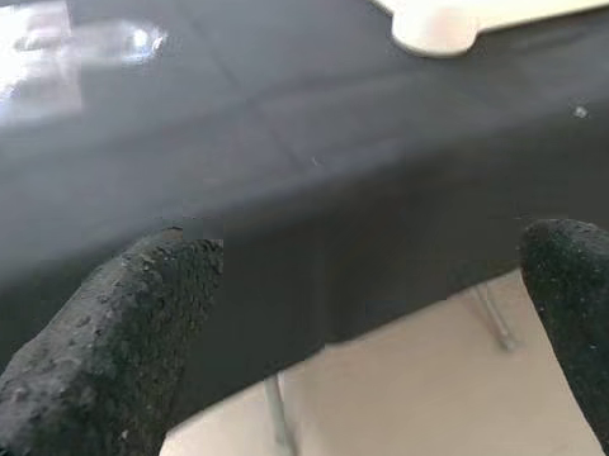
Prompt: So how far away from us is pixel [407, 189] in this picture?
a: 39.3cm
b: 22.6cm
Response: b

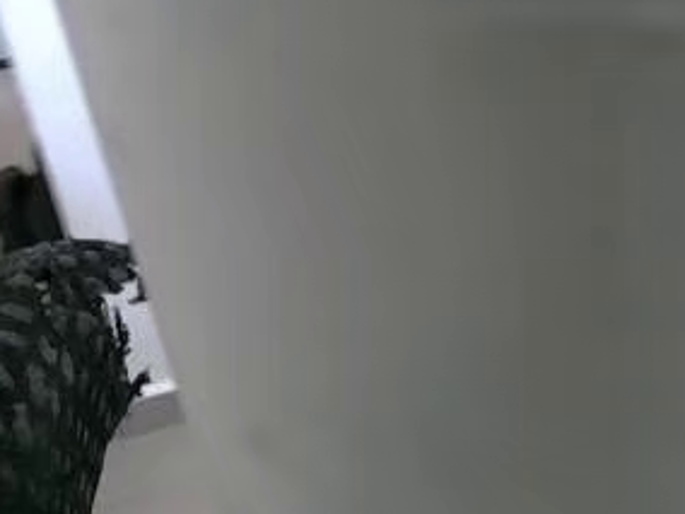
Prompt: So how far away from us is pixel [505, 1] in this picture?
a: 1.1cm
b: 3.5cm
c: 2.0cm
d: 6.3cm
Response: b

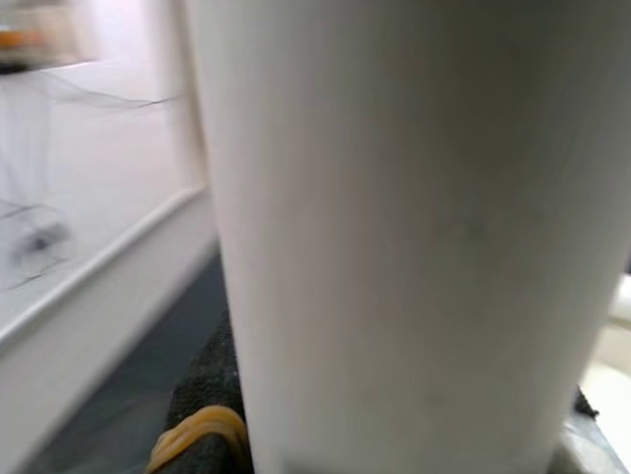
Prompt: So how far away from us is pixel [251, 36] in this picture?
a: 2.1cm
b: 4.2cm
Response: b

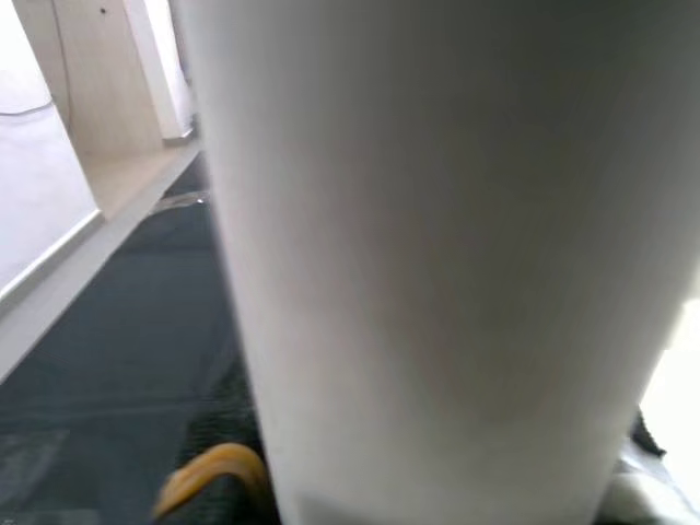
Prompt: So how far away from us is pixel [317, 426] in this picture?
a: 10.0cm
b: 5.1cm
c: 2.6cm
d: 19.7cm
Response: b

